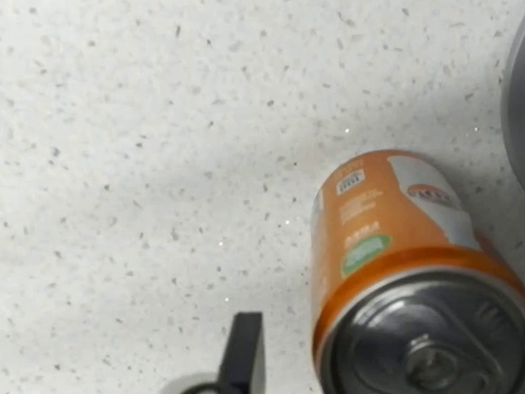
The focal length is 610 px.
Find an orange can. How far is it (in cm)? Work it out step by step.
Position in the image: (430, 358)
Opposite edges: (318, 374), (492, 247)
Size in the image = √((492 − 318)² + (374 − 247)²) = 215 px
Real size ≈ 5.1 cm
Distance = focal length × real size ÷ size in the image = 610 × 5.1 ÷ 215 = 14.5 cm
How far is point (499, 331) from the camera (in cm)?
14.1
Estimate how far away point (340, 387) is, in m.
0.15
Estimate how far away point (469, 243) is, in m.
0.15
